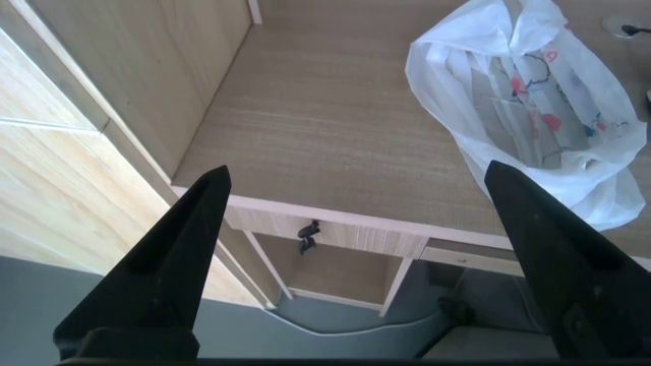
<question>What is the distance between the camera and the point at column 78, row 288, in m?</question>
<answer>1.018</answer>
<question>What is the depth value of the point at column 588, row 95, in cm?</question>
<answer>38.4</answer>
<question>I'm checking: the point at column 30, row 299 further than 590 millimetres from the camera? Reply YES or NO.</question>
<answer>YES</answer>
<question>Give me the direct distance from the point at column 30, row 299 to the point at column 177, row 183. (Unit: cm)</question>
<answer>101.6</answer>
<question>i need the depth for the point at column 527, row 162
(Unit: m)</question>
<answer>0.381</answer>
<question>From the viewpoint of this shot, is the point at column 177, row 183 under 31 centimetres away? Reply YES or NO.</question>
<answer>NO</answer>
